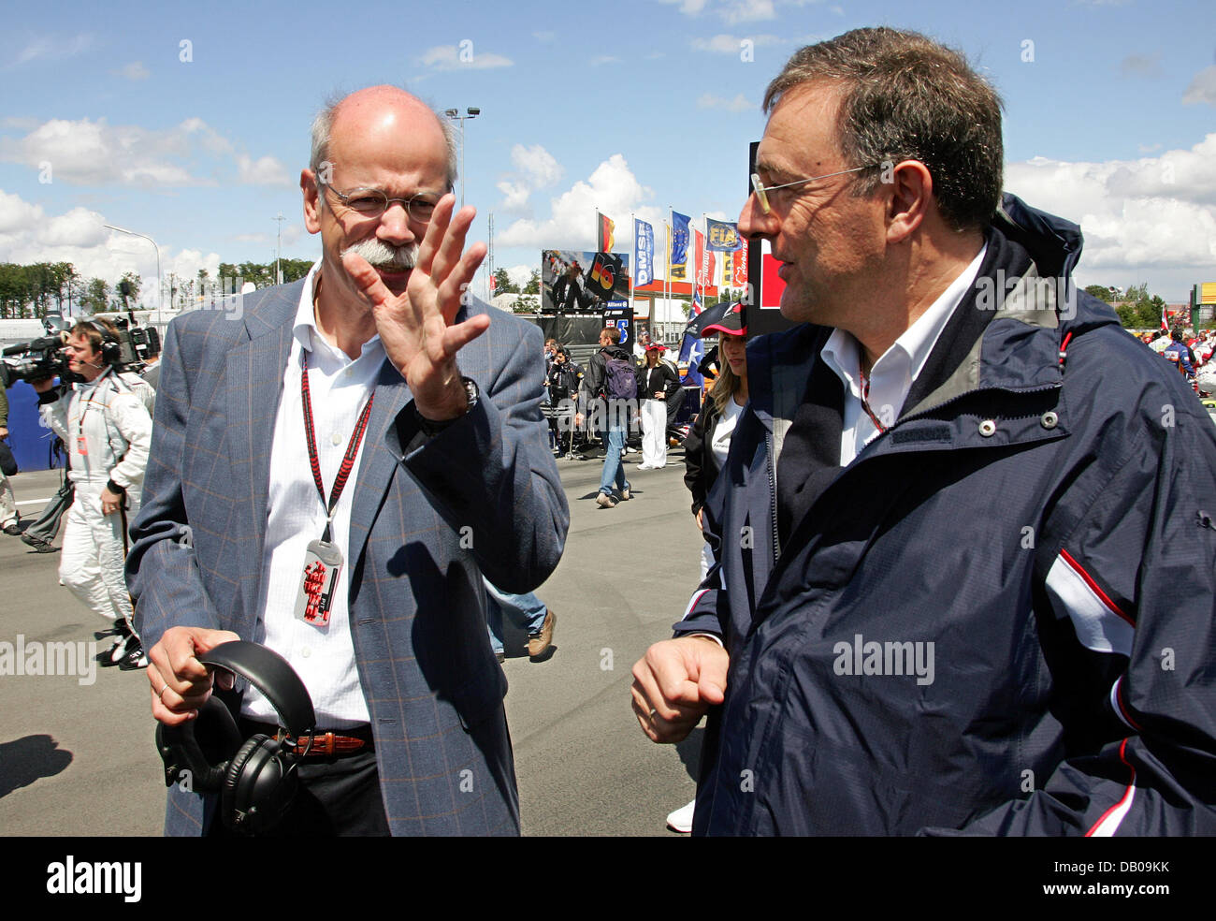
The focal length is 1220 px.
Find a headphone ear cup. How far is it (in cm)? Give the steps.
Position in the image: (256, 786)
Opposite edges: (246, 834), (267, 737)
Apparent size = √((267 − 246)² + (834 − 737)²) = 99 px
True size ≈ 10.1 cm
Depth = focal length × true size / apparent size = 1220 × 10.1 / 99 = 124.5 cm
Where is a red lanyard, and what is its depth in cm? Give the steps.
Position in the image: (344, 461)
Opposite edges: (305, 349), (327, 542)
Apparent size = √((327 − 305)² + (542 − 349)²) = 194 px
True size ≈ 21.9 cm
Depth = focal length × true size / apparent size = 1220 × 21.9 / 194 = 137.7 cm
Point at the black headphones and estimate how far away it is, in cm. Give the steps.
Position in the image: (236, 757)
Opposite edges: (226, 825), (263, 648)
Apparent size = √((263 − 226)² + (825 − 648)²) = 181 px
True size ≈ 18.6 cm
Depth = focal length × true size / apparent size = 1220 × 18.6 / 181 = 125.4 cm
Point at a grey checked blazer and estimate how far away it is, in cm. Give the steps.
Position in the image: (385, 554)
Opposite edges: (201, 311), (517, 831)
Apparent size = √((517 − 201)² + (831 − 311)²) = 608 px
True size ≈ 67.8 cm
Depth = focal length × true size / apparent size = 1220 × 67.8 / 608 = 136.0 cm
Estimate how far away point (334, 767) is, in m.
1.368
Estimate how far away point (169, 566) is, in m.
1.406
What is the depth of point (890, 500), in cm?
109.6
